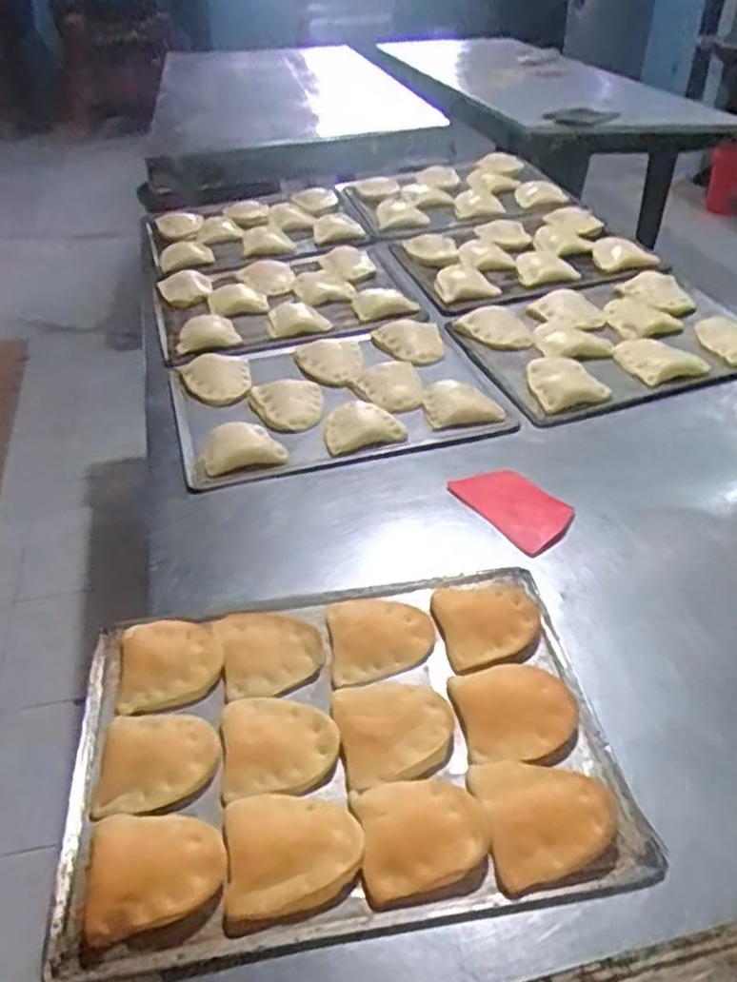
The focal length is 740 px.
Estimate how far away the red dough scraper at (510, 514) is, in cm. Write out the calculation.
Edge pixels: (452, 480), (542, 554)
Actual span ≈ 13.9 cm
Span in pixels = √((542 − 452)² + (554 − 480)²) = 117 px
Distance = focal length × actual span ÷ span in pixels = 740 × 13.9 ÷ 117 = 87.9 cm
